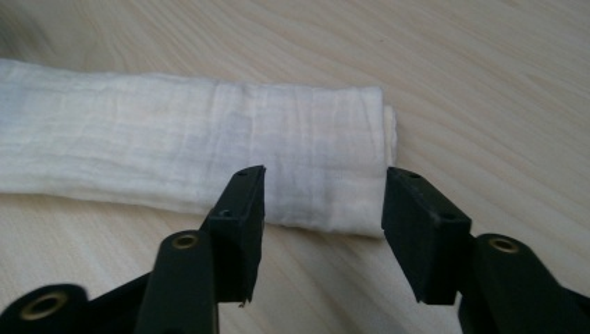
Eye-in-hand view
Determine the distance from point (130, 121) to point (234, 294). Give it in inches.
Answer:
Approximately 5 inches
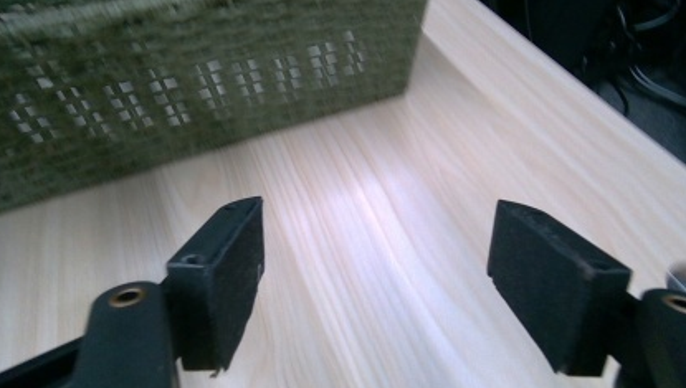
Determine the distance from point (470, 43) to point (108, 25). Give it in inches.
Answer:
Approximately 13 inches
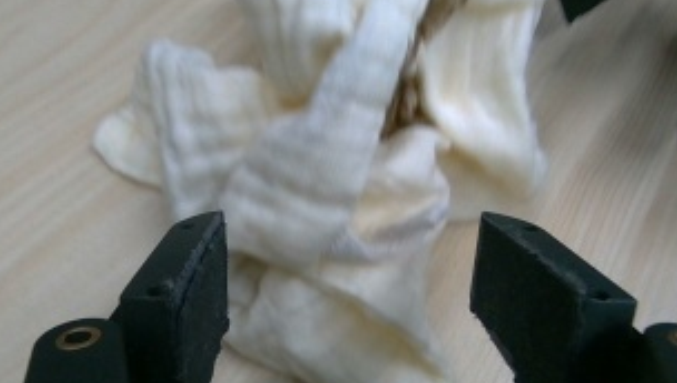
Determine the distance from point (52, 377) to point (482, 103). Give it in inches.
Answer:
Approximately 5 inches
